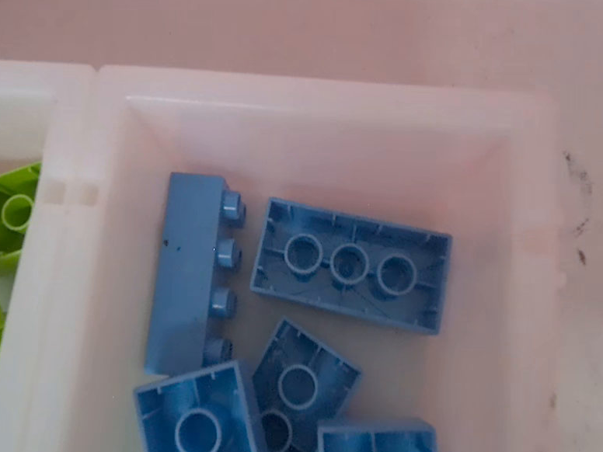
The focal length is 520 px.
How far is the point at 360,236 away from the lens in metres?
0.190

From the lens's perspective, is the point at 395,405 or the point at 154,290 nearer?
the point at 154,290

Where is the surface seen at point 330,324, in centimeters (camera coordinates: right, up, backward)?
(0.9, -3.4, -19.7)

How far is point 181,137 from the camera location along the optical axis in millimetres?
155

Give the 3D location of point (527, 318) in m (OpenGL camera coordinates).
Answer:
(0.050, -0.019, -0.124)

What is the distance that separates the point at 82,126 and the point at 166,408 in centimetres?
7.9

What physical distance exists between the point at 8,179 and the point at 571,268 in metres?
0.216

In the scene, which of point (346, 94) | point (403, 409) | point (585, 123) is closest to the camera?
point (346, 94)

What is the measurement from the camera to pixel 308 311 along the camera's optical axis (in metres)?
0.197

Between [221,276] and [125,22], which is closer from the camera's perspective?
[221,276]

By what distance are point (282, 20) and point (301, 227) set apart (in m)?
0.097

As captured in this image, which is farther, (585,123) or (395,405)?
(585,123)

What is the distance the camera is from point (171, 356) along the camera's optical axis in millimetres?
167

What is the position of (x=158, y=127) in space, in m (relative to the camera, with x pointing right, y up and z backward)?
(-0.043, 0.027, -0.150)

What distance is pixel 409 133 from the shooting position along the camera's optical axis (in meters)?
0.139

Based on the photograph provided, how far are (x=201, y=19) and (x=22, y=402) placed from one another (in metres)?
0.171

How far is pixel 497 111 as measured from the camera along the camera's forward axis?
134 millimetres

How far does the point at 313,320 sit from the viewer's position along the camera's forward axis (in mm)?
197

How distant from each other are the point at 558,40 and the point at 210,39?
0.485 ft

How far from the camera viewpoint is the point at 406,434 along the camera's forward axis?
149 mm

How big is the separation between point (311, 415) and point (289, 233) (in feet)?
0.190

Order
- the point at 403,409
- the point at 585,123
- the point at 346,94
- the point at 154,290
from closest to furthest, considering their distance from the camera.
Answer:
the point at 346,94, the point at 154,290, the point at 403,409, the point at 585,123

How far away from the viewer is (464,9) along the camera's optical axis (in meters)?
0.228
